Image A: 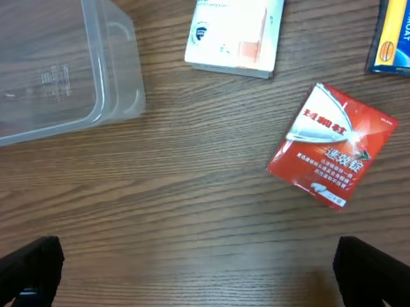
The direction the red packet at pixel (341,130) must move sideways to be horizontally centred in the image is left.
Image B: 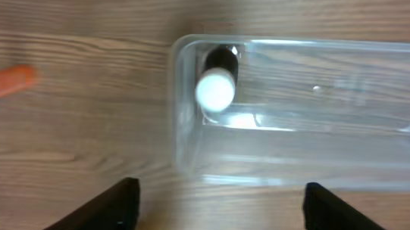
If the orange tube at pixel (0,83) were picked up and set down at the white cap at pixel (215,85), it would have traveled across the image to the right.
